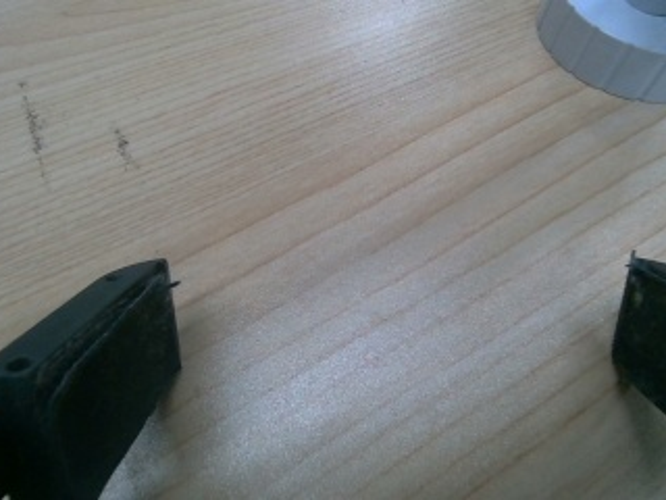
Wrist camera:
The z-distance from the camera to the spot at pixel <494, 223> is 0.11 meters.
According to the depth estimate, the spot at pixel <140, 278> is 0.07 meters from the camera.
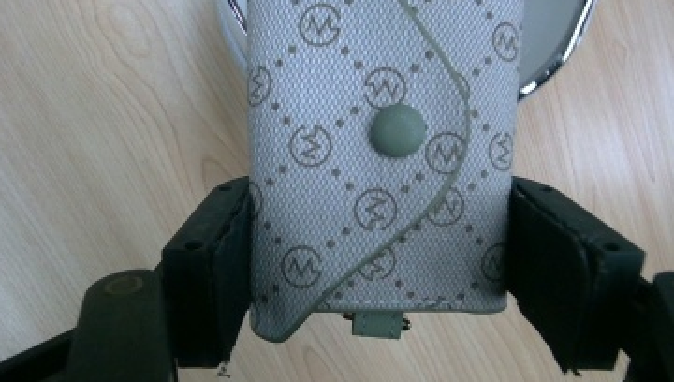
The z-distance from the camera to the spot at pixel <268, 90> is 0.08 meters.
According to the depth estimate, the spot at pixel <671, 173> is 0.31 meters from the camera.
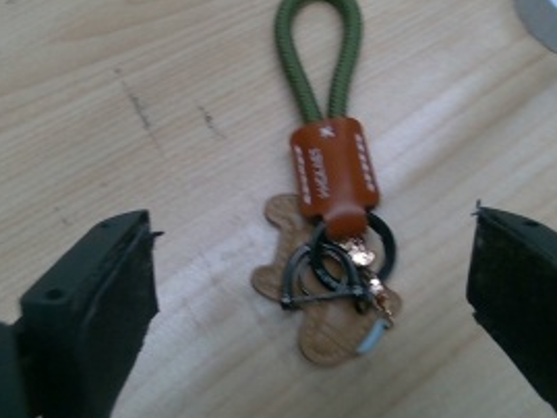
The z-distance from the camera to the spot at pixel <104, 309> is 0.07 meters.
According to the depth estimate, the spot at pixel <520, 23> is 0.17 meters from the camera.
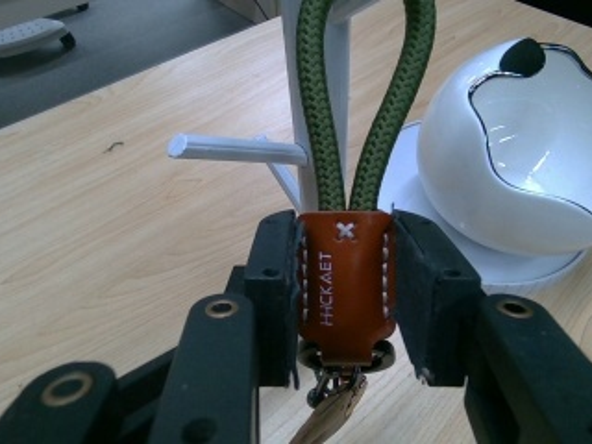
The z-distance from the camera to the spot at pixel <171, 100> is 0.41 meters.
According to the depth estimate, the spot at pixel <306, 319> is 0.10 meters from the camera.
